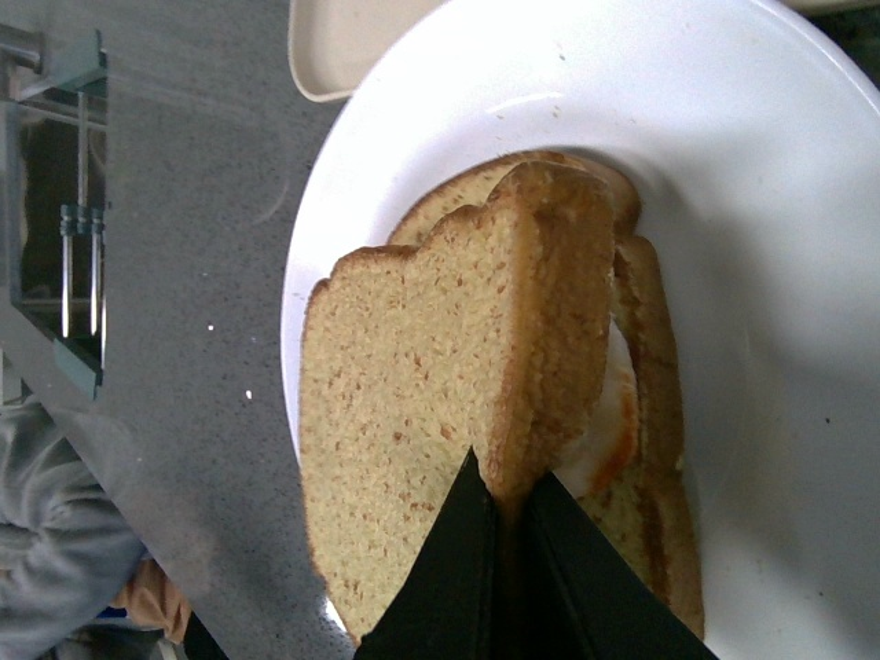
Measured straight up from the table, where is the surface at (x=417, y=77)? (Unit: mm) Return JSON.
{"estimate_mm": 36}
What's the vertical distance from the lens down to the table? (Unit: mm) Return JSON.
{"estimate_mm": 159}
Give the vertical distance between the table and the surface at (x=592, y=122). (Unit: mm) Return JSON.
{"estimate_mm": 27}
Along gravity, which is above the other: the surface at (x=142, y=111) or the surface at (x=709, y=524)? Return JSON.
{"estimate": "surface at (x=709, y=524)"}
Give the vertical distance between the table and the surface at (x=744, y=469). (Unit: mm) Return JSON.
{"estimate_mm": 26}
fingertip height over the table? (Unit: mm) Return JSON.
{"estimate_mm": 84}
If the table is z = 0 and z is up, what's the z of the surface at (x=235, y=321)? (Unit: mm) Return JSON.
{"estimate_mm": 0}
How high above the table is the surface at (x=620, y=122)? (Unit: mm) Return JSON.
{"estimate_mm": 28}
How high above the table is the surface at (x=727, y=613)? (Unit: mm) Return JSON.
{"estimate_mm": 29}
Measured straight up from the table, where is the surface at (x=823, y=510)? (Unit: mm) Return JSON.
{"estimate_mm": 27}
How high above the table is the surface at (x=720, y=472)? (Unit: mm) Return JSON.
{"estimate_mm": 26}
